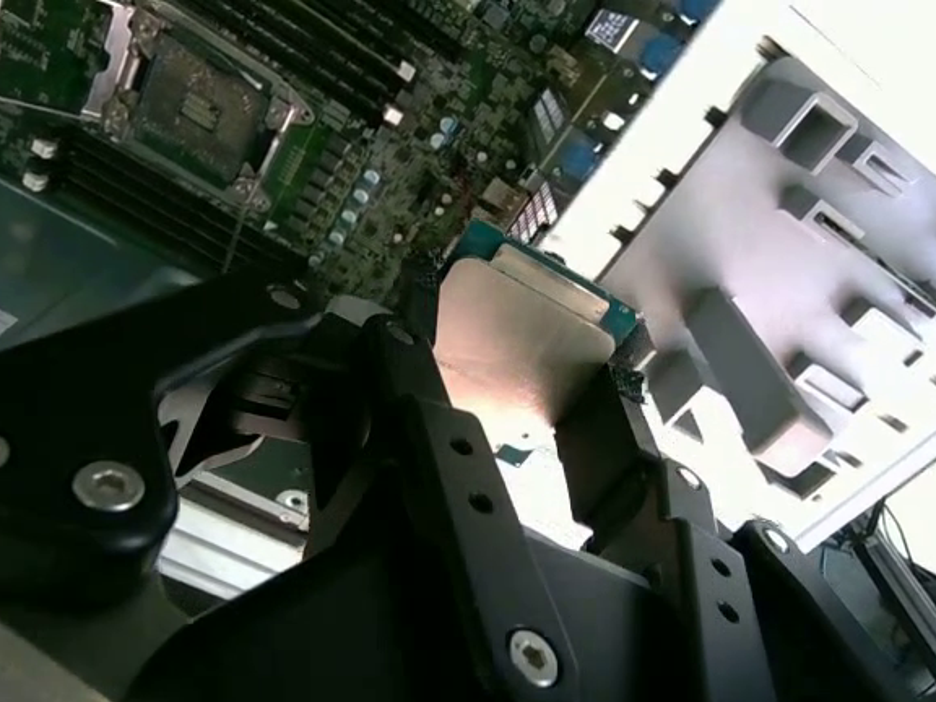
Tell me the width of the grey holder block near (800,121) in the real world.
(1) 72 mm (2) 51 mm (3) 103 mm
(2)

